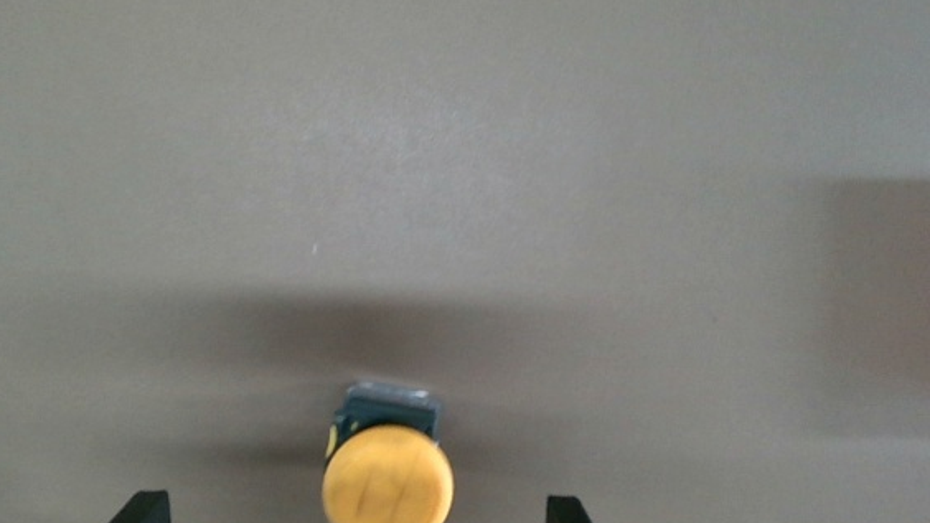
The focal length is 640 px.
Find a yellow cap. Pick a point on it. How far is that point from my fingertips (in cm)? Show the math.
Where the fingertips would meet: at (364, 512), depth ≈ 16.4 cm
Yellow cap: at (389, 479), depth ≈ 18.9 cm
Forward = object depth − fingertip depth = 18.9 − 16.4 = 2.5 cm
Right of the fingertips ≈ 0.6 cm
Down from the fingertips ≈ -0.1 cm
Straight-line distance = √(forward² + right² + down²) = √(2.5² + 0.6² + (-0.1)²) = 2.6 cm
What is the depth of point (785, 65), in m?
0.265
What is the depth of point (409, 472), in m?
0.189
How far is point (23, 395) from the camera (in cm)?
26.0
